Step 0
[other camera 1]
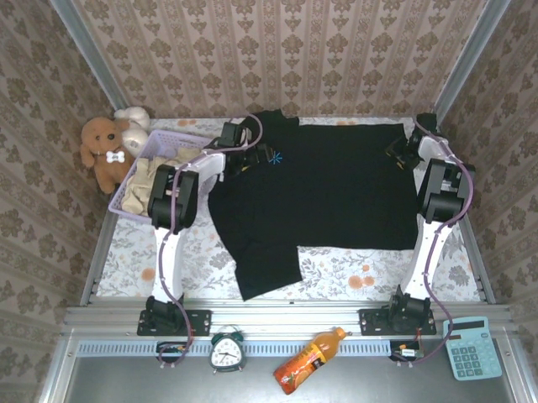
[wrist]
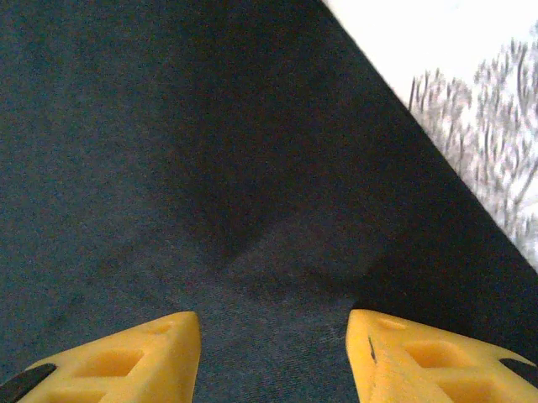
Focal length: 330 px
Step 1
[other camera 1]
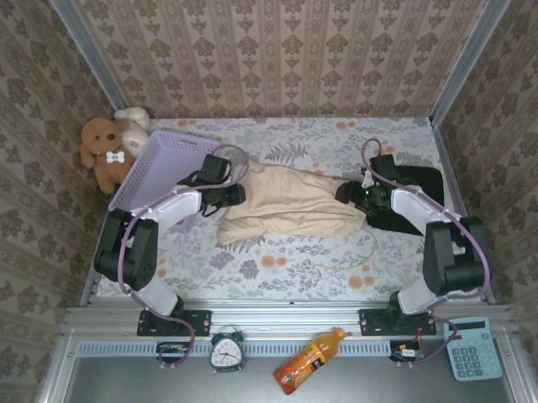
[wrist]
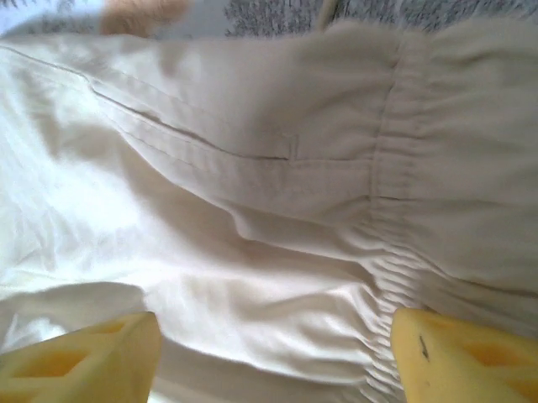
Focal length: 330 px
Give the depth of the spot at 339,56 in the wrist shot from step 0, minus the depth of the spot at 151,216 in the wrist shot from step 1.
-57 millimetres
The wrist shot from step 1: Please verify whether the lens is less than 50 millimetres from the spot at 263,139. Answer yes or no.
no
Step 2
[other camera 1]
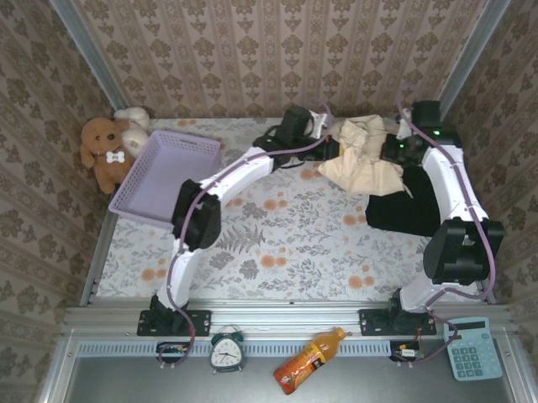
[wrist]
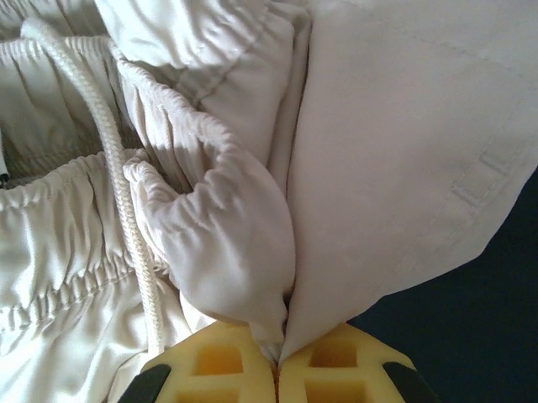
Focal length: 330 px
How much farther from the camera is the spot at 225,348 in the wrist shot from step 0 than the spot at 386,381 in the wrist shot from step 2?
57 millimetres
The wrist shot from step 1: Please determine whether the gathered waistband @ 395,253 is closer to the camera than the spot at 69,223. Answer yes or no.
yes
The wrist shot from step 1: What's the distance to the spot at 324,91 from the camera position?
116 millimetres
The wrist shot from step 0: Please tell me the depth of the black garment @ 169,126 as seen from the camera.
109 millimetres
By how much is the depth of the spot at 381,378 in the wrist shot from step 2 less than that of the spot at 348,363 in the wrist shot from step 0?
38 millimetres
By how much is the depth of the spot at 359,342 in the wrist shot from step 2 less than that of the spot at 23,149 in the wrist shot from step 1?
137 millimetres
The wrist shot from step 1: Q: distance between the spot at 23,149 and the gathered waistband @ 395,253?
227 millimetres
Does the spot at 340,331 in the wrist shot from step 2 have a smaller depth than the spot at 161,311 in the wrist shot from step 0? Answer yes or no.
yes
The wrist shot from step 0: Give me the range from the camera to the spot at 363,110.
83 millimetres
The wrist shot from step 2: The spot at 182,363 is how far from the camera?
63 millimetres
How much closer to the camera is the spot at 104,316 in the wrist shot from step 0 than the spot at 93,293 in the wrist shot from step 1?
73 millimetres
